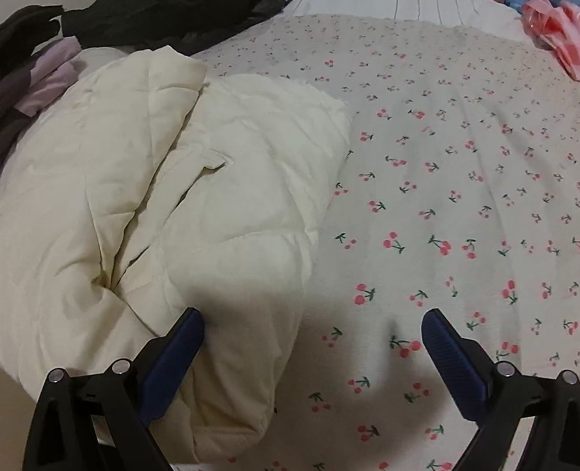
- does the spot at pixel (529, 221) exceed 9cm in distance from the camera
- Yes
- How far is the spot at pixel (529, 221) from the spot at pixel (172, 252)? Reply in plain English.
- Taking depth into account, the spot at pixel (529, 221) and the spot at pixel (172, 252) are 26.7cm apart.
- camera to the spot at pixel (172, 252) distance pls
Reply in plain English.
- The estimated depth of the spot at pixel (172, 252) from the camera is 12.9cm.
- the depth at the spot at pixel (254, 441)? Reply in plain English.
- The z-distance from the camera to the spot at pixel (254, 441) is 7.8cm.
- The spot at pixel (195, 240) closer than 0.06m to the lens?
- No
